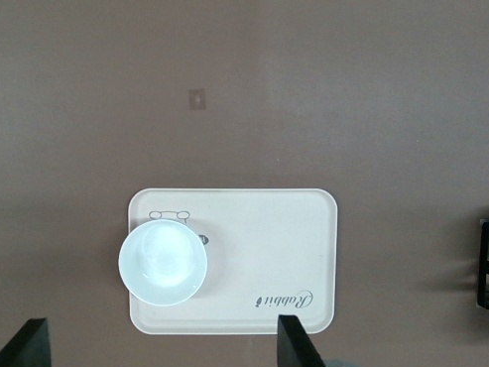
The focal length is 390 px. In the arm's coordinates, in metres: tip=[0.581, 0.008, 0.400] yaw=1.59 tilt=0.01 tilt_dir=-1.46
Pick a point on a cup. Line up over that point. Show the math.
Cup: pixel (163, 264)
Going straight down, the gripper lands at: (185, 196)
Offset right in the image ≈ -0.034 m
Offset up in the image ≈ -0.096 m
Image right, in the arm's axes = (cos(yaw), sin(yaw)) = (cos(1.59), sin(1.59)) = (-0.019, 1.000)
Image up, in the arm's axes = (-sin(yaw), cos(yaw)) = (-1.000, -0.019)
Move = offset right · image right + offset up · image up = -0.034 · (-0.019, 1.000) + (-0.096) · (-1.000, -0.019) = (0.097, -0.032) m
Target = tip + move = (0.581, 0.008) + (0.097, -0.032) = (0.678, -0.024) m
Length of the move = √(0.097² + (-0.032)²) = 0.102 m
Already lined up (within 0.02 m)? 0.102 ≥ 0.02, so no
